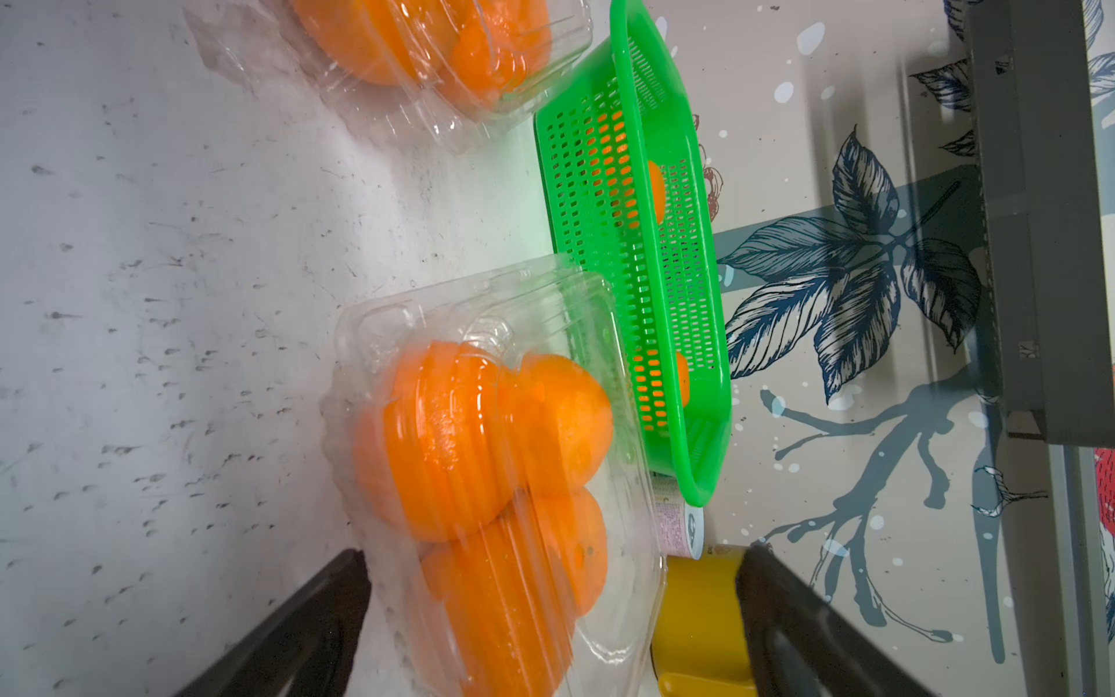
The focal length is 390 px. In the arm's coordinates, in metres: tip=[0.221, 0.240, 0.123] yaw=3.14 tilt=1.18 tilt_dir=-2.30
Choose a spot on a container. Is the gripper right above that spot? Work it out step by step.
Container: pixel (420, 482)
Going straight down, the gripper lands at: (310, 529)
Gap right in the picture ≈ 0.008 m
Gap up in the picture ≈ 0.017 m
Picture right, in the arm's axes = (cos(yaw), sin(yaw)) = (cos(3.14), sin(3.14)) = (-1.000, 0.002)
Picture up, in the arm's axes = (-sin(yaw), cos(yaw)) = (-0.002, -1.000)
Move = gap right * picture right + gap up * picture up = 0.008 * (-1.000, 0.002) + 0.017 * (-0.002, -1.000) = (-0.008, -0.017) m
Target = tip + move = (0.221, 0.240) + (-0.008, -0.017) = (0.213, 0.223) m
Length of the move = sqrt((-0.008)^2 + (-0.017)^2) = 0.019 m
Lined up (within 0.02 m)? 0.019 < 0.02, so yes
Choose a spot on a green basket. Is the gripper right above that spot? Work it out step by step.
Green basket: pixel (621, 117)
Going straight down, the gripper lands at: (310, 529)
Gap right in the picture ≈ 0.121 m
Gap up in the picture ≈ 0.244 m
Picture right, in the arm's axes = (cos(yaw), sin(yaw)) = (cos(3.14), sin(3.14)) = (-1.000, 0.002)
Picture up, in the arm's axes = (-sin(yaw), cos(yaw)) = (-0.002, -1.000)
Move = gap right * picture right + gap up * picture up = 0.121 * (-1.000, 0.002) + 0.244 * (-0.002, -1.000) = (-0.121, -0.244) m
Target = tip + move = (0.221, 0.240) + (-0.121, -0.244) = (0.100, -0.004) m
Length of the move = sqrt((-0.121)^2 + (-0.244)^2) = 0.272 m
Lined up (within 0.02 m)? 0.272 >= 0.02, so no
